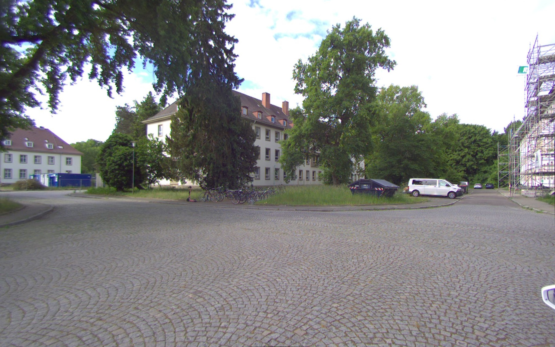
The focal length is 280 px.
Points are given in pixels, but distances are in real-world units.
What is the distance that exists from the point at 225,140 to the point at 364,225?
22142mm

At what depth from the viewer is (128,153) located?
103 ft

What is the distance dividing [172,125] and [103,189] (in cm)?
1122

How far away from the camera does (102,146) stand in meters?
31.9

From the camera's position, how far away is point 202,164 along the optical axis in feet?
97.6

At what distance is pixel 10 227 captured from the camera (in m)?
9.25

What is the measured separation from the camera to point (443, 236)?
7564mm

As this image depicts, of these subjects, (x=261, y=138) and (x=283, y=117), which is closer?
(x=261, y=138)

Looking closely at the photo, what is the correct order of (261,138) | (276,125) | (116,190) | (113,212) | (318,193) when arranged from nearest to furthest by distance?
(113,212)
(318,193)
(116,190)
(261,138)
(276,125)

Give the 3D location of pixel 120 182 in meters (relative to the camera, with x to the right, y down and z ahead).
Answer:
(-17.68, 0.80, 31.72)

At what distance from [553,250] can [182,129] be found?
28765mm

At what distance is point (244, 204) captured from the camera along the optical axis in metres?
17.9

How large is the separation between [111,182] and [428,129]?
56.7 metres

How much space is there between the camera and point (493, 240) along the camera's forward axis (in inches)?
272

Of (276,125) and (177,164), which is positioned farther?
(276,125)

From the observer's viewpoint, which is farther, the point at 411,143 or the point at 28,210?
the point at 411,143

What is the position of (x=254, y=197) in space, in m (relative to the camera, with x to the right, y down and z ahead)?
(-1.73, 1.51, 19.94)

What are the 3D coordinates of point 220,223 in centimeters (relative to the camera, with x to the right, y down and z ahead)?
(-198, 153, 946)

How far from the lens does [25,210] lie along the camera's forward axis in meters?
13.6

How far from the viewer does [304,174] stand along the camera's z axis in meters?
64.5

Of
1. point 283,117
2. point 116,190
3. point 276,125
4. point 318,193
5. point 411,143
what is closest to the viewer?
point 318,193

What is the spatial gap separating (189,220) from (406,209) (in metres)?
10.7

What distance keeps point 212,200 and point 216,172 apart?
8063 mm
